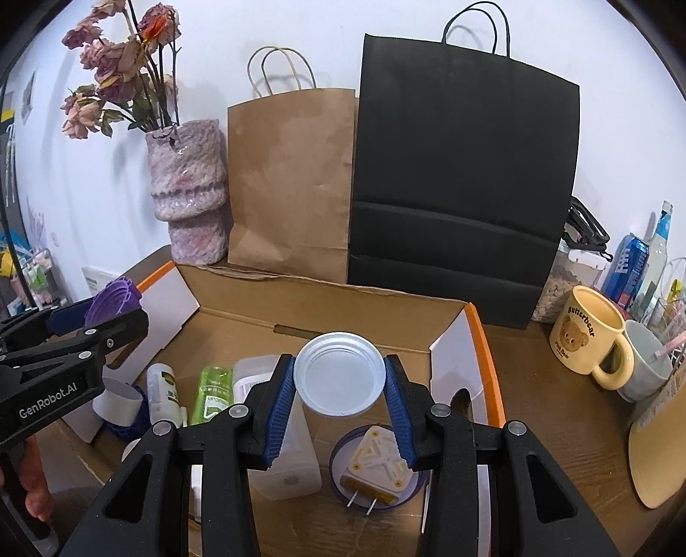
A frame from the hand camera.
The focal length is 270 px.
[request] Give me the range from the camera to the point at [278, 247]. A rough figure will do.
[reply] 369 millimetres
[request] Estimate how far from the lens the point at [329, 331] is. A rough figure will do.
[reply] 270 millimetres
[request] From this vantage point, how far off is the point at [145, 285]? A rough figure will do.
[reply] 225 millimetres
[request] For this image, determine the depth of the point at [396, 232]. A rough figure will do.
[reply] 285 millimetres
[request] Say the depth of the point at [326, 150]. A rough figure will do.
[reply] 304 millimetres
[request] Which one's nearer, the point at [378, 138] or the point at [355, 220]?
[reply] The point at [378, 138]
